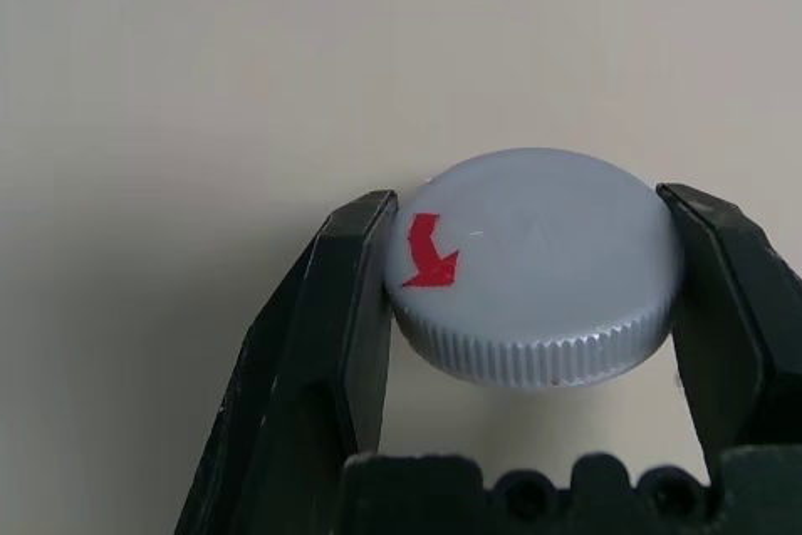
(1) How wide must the gripper open to fit around the round grey cap?
[A] 47 mm
[B] 87 mm
Solution: [A] 47 mm
(2) Looking at this photo, what's the depth of the round grey cap?
[A] 103 mm
[B] 235 mm
[C] 156 mm
[D] 354 mm
Solution: [A] 103 mm
